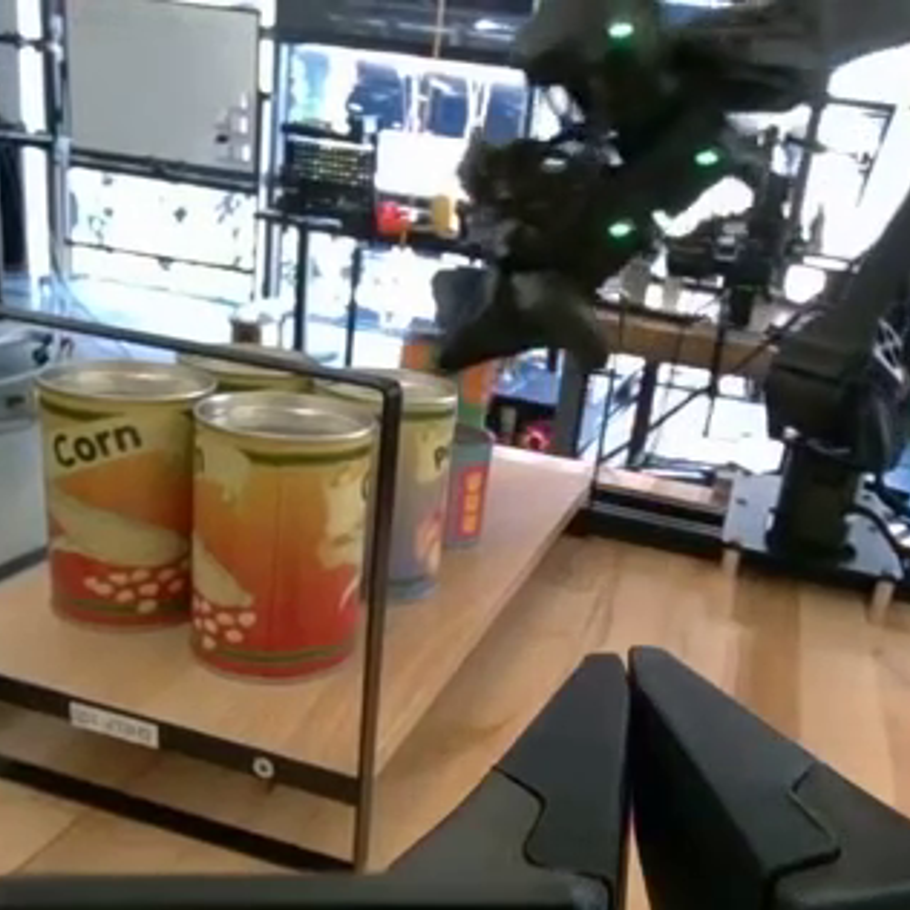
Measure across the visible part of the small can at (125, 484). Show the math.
Physical size: about 10.9 cm
Opposite edges: (125, 361), (125, 626)
Apparent size = 626 - 361 = 265 px
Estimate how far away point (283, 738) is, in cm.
33.0
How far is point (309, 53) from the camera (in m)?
3.609
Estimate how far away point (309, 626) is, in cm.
36.2
